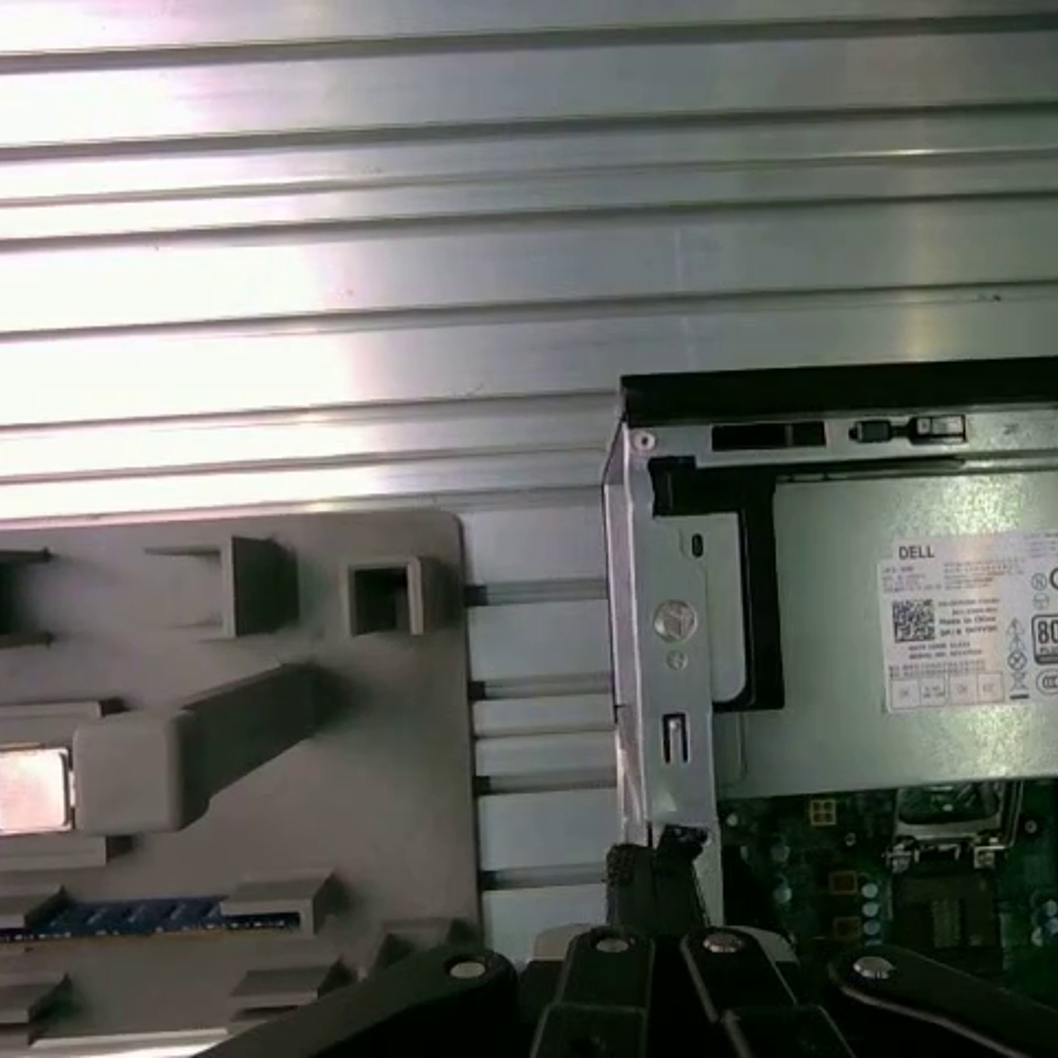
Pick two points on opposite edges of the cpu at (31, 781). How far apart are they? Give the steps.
Real span ≈ 3.4 cm
Edge pixels: (31, 748), (31, 834)
Span in the image = 834 - 748 = 86 px
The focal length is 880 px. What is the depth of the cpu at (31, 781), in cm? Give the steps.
Depth = focal length · real span / span in the image = 880 · 3.4 / 86 = 34.8 cm
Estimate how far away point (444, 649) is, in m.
0.364
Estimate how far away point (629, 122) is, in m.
0.378
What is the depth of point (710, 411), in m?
0.203
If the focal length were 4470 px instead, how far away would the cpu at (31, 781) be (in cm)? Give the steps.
Depth = focal length · real span / span in the image = 4470 · 3.4 / 86 = 176.7 cm
